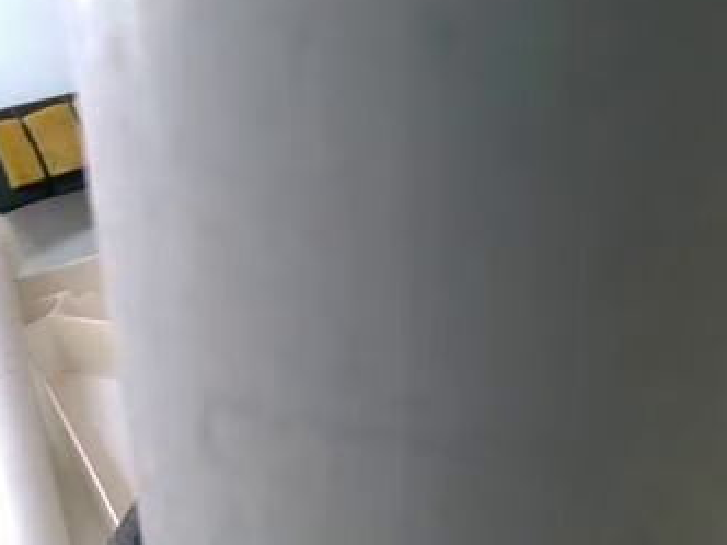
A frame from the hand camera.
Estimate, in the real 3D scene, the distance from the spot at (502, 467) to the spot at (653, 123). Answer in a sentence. The direct distance between the spot at (502, 467) and the spot at (653, 123) works out to 1.9 centimetres.
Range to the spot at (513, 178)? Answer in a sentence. In camera coordinates, the spot at (513, 178) has a depth of 4.4 centimetres.
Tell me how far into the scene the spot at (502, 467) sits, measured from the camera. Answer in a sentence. From the lens, the spot at (502, 467) is about 4.8 centimetres away.
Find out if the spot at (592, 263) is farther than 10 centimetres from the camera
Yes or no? no
